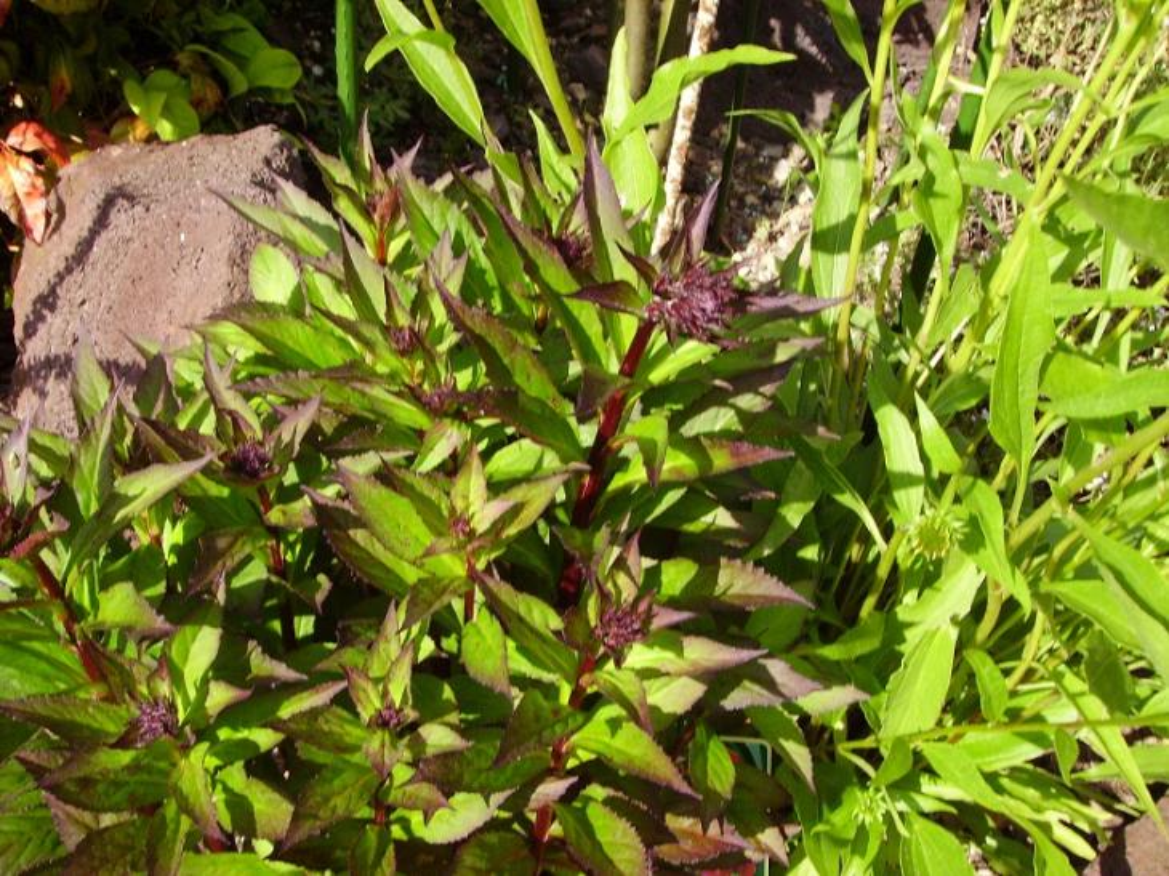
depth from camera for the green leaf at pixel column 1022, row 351 101.6 cm
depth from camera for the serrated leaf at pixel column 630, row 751 99.6 cm
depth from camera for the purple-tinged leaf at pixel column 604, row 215 99.2 cm
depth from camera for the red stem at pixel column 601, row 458 104.2 cm
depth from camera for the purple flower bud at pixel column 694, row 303 91.3 cm
